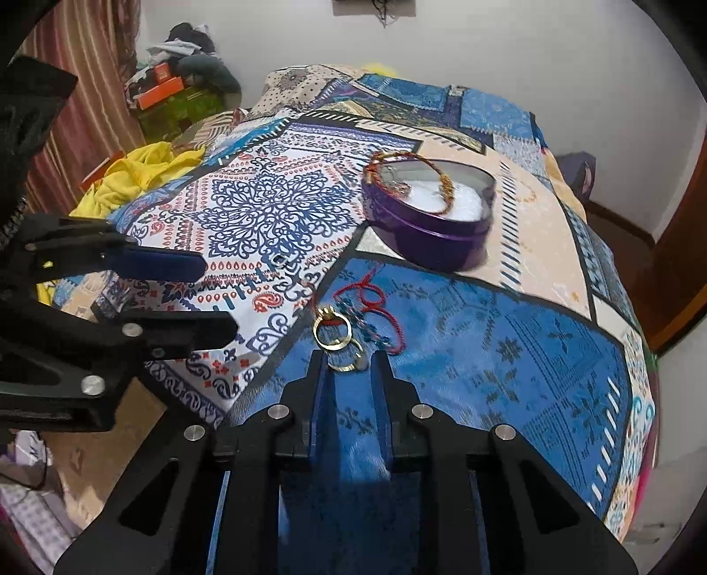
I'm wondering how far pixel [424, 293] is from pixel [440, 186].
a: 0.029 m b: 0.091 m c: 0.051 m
b

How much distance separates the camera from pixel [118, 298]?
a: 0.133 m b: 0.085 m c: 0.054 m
a

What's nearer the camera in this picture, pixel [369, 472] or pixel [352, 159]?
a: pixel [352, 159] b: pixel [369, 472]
b

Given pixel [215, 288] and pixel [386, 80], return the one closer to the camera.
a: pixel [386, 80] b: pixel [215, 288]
b

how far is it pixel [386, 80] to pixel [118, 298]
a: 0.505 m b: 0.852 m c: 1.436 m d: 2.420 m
b

